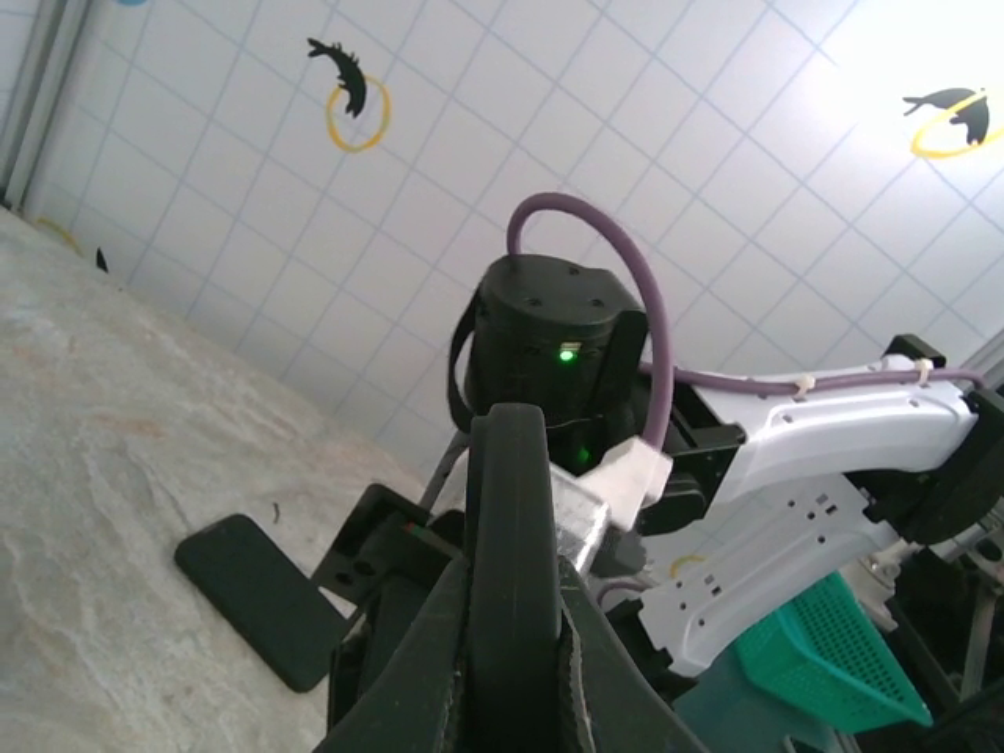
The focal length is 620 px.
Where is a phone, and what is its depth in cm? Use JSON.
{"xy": [231, 560], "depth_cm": 47.8}
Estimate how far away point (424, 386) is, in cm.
78.4
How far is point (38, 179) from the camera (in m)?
0.69
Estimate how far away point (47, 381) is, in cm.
51.5
